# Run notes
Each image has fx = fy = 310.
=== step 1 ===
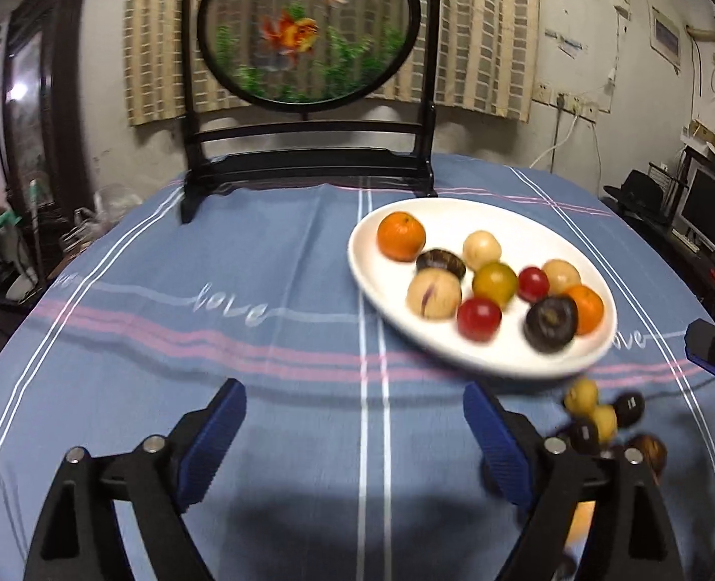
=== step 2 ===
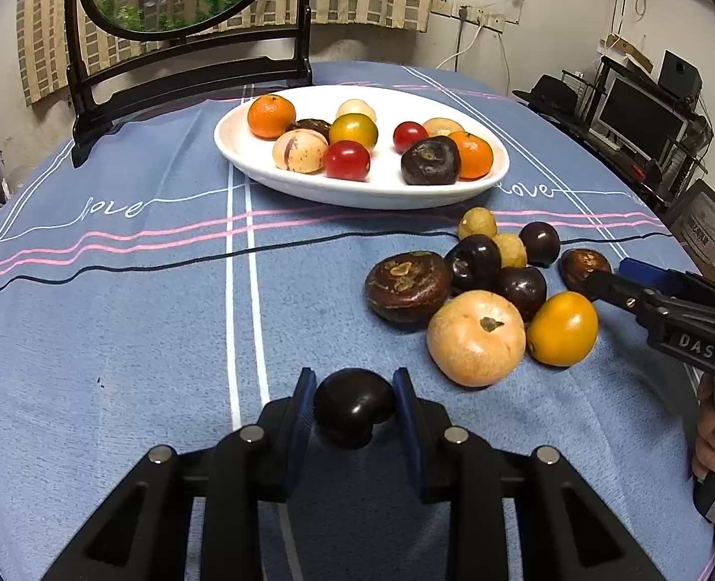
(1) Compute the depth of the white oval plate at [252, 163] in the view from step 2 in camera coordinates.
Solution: 17.0 centimetres
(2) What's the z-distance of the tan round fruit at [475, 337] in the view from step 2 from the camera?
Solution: 11.7 centimetres
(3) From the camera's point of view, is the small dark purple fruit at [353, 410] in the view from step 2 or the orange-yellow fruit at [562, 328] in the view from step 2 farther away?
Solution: The orange-yellow fruit
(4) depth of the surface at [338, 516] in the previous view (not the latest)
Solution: 12.5 centimetres
